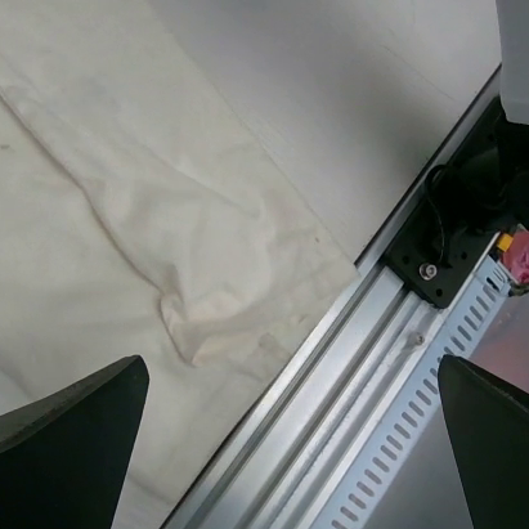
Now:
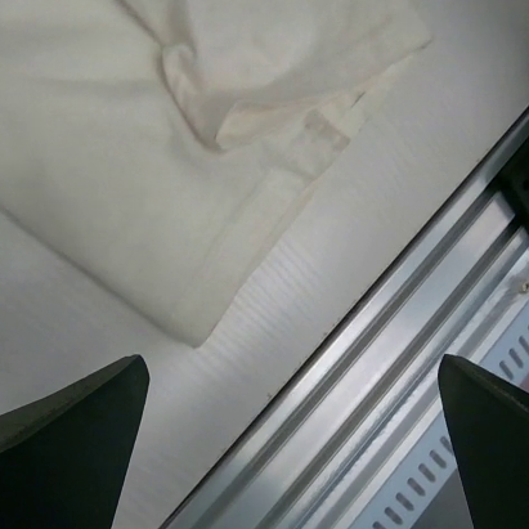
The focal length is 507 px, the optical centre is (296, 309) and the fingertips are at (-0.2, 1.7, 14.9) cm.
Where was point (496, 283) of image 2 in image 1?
[394, 339]
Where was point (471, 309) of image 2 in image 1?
[376, 361]
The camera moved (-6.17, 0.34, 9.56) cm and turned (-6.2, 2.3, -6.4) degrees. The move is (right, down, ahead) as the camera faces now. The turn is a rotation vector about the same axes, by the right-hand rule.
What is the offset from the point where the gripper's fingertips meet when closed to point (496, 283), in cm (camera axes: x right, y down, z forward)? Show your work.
Match in image 1: (394, 339)
Lens distortion: small
With the camera's turn undone = (394, 339) rotated by (6.2, -2.3, 6.4) degrees = (372, 294)
Disparity in x = 372 - 496 = -124 px
Pixels from centre = 372 - 296 = 76 px
Depth = (focal length * move right - pixels from centre * move ahead) / disparity = (507 * (-6.17) - 76 * 9.56) / (-124) = (-3128.19 - 726.56) / (-124) = -3854.75 / (-124) = 31.1 cm
Right of the camera = (x - centre x) * depth / focal length = (496 - 296) * 31.1 / 507 = 12.3 cm
Down from the camera = (y - centre y) * depth / focal length = (283 - 309) * 31.1 / 507 = -1.6 cm
Offset = (right, down, depth) - fingertips = (12.3, -1.6, 31.1) - (-0.2, 1.7, 14.9) = (12.5, -3.3, 16.2) cm
Between the fingers? no
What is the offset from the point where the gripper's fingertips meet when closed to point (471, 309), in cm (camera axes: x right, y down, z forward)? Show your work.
Match in image 1: (376, 361)
Lens distortion: small
With the camera's turn undone = (376, 361) rotated by (6.2, -2.3, 6.4) degrees = (352, 313)
Disparity in x = 352 - 471 = -119 px
Pixels from centre = 352 - 296 = 56 px
Depth = (focal length * move right - pixels from centre * move ahead) / disparity = (507 * (-6.17) - 56 * 9.56) / (-119) = (-3128.19 - 535.36) / (-119) = -3663.55 / (-119) = 30.8 cm
Right of the camera = (x - centre x) * depth / focal length = (471 - 296) * 30.8 / 507 = 10.6 cm
Down from the camera = (y - centre y) * depth / focal length = (309 - 309) * 30.8 / 507 = 0.0 cm
Offset = (right, down, depth) - fingertips = (10.6, 0.0, 30.8) - (-0.2, 1.7, 14.9) = (10.8, -1.7, 15.9) cm
Between the fingers? no
